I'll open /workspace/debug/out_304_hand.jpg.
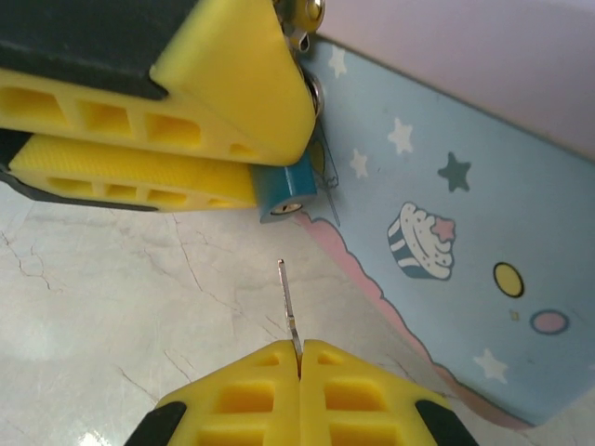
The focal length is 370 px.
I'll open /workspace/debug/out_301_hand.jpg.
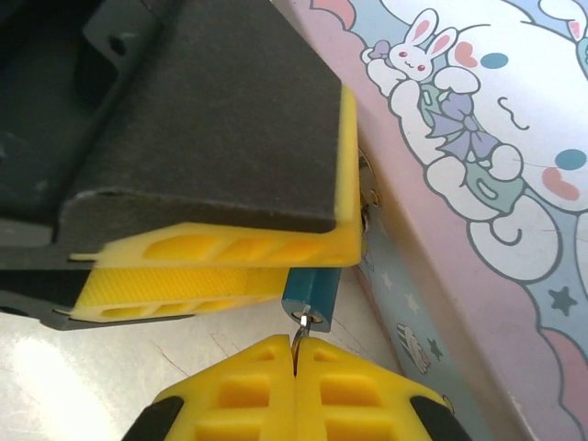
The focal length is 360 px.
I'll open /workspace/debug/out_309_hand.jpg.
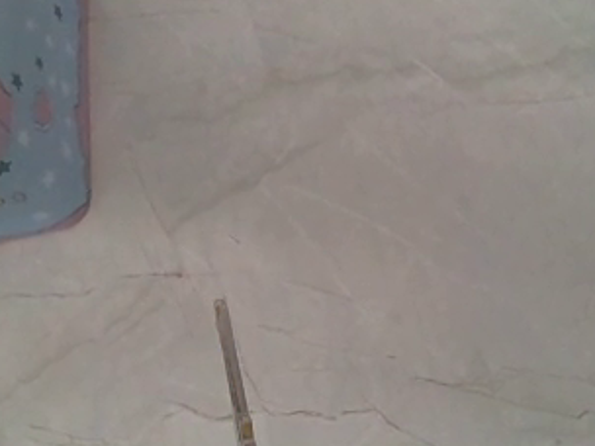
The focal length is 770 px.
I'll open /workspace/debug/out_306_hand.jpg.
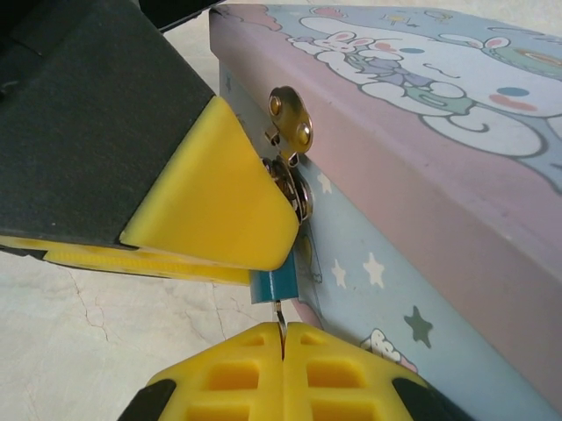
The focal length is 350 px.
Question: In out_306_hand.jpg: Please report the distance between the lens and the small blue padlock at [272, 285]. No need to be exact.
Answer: 88 mm, roughly.

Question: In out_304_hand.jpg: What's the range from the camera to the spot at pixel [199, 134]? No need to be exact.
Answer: The camera is 74 mm from the spot at pixel [199, 134].

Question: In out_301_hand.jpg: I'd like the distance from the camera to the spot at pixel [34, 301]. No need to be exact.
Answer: About 72 mm.

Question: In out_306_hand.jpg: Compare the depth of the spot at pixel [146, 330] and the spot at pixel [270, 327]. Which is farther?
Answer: The spot at pixel [146, 330].

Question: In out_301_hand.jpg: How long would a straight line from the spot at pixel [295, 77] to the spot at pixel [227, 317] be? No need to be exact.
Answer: Around 107 mm.

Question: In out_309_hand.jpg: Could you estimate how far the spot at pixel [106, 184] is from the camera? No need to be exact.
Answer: I'd say 293 mm.

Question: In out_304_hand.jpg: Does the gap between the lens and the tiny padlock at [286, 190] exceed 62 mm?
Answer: Yep

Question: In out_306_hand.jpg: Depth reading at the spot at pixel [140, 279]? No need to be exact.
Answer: That's 232 mm.

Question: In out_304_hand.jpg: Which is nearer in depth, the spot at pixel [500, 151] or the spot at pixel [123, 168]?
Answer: The spot at pixel [500, 151], I think.

